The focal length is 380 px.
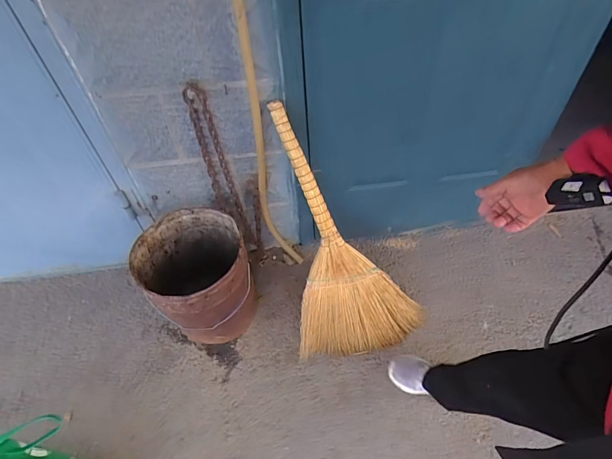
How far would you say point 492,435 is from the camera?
39.18 inches

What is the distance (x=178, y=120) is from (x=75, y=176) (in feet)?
1.108

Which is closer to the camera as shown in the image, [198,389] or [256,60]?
[256,60]

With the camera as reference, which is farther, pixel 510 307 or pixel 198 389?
pixel 510 307

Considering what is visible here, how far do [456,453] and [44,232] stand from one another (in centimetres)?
135.4

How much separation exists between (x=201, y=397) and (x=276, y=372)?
0.735ft

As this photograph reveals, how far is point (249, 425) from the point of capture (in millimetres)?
1054

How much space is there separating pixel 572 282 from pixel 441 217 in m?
0.493

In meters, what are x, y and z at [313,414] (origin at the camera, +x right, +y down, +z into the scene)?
(0.024, 0.533, 1.063)

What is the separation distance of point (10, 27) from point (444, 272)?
130.8 centimetres

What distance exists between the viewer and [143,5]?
806 millimetres

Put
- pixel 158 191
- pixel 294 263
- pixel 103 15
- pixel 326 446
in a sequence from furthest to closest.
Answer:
pixel 294 263
pixel 158 191
pixel 326 446
pixel 103 15

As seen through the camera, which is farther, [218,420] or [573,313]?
[573,313]

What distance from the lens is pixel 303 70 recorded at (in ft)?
3.161

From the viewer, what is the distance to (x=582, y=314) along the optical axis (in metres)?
1.188

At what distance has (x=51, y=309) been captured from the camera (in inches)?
50.33

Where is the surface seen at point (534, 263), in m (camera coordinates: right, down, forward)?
(0.822, 0.122, 1.302)

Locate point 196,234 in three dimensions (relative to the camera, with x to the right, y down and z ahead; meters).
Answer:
(-0.325, 0.017, 1.154)

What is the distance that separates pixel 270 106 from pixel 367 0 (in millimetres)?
321

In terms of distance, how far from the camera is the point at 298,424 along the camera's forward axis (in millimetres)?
1052

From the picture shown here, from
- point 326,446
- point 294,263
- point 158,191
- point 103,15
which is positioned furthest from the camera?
point 294,263

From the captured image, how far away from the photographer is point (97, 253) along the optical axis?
128.2 cm

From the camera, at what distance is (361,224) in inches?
52.46
